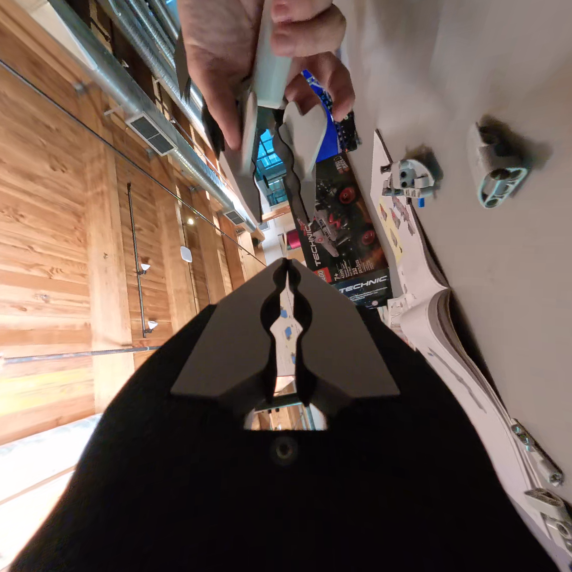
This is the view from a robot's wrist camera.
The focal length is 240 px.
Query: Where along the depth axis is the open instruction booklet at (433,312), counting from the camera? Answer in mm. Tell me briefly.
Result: The open instruction booklet at (433,312) has a depth from the camera of 217mm.
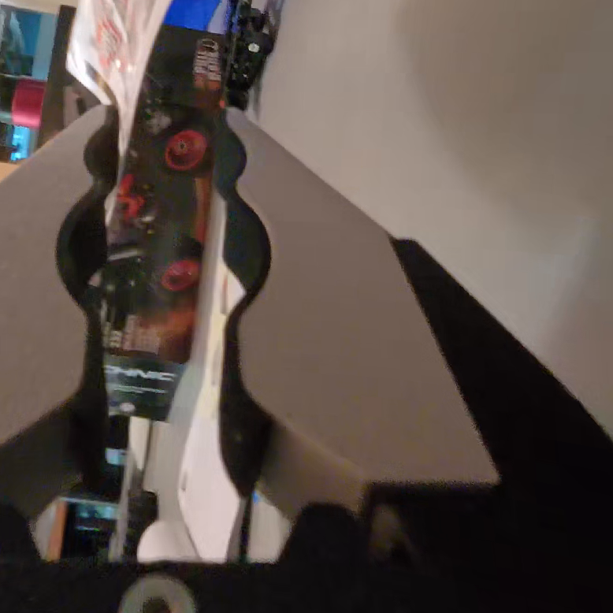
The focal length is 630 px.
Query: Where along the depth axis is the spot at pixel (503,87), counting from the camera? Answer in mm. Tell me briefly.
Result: The spot at pixel (503,87) has a depth from the camera of 154mm.
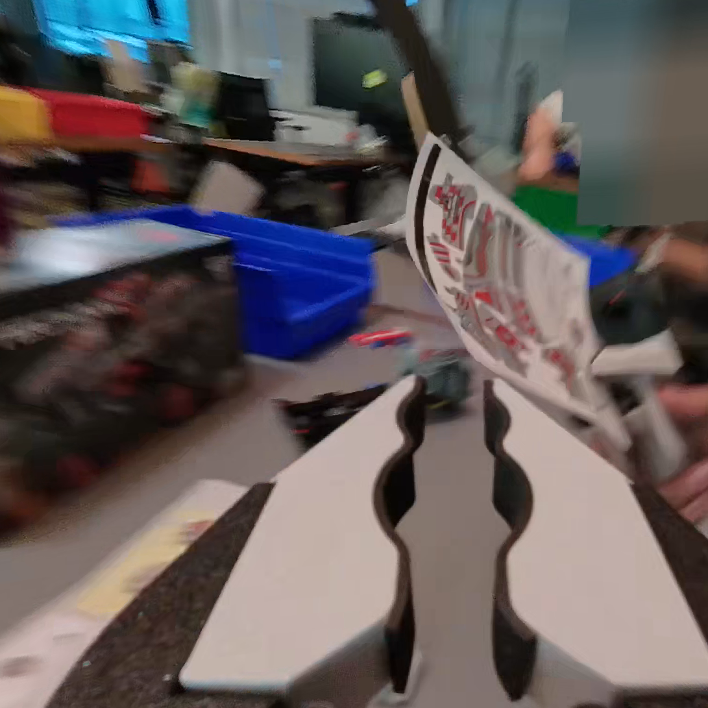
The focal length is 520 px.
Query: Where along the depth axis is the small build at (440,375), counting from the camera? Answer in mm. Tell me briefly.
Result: The small build at (440,375) has a depth from the camera of 484mm.
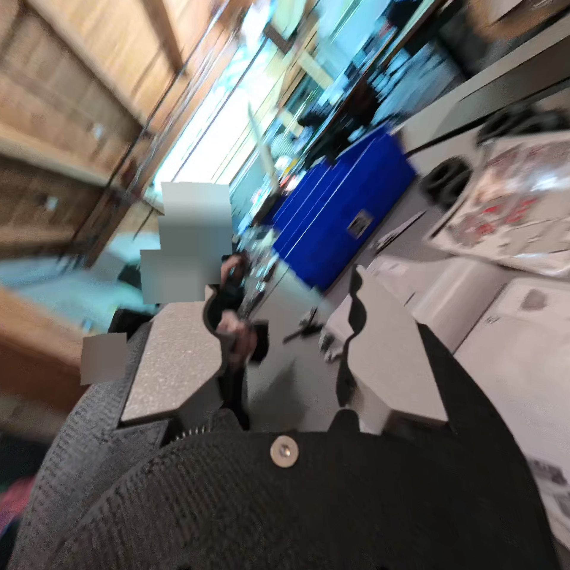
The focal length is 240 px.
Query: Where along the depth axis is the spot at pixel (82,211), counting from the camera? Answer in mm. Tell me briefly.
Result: The spot at pixel (82,211) has a depth from the camera of 4417mm.
